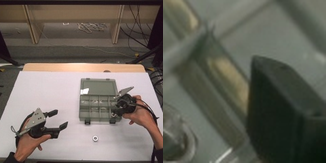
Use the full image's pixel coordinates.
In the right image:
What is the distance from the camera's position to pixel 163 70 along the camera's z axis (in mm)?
150

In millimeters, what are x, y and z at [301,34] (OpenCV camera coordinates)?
(27, -24, 187)

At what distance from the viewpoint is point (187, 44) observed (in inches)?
5.09

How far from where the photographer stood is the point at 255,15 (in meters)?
0.18

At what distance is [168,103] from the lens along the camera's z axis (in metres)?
0.16

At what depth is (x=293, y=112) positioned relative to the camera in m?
0.08

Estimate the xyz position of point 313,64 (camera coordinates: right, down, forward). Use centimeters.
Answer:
(3.2, -0.9, 18.6)

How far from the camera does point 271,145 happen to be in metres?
0.09

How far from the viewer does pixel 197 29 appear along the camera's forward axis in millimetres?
135

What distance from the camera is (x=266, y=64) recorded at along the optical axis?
0.10 meters

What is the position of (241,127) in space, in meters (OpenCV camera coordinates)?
(-0.002, 0.020, 0.165)

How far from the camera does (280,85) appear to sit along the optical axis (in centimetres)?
8.7
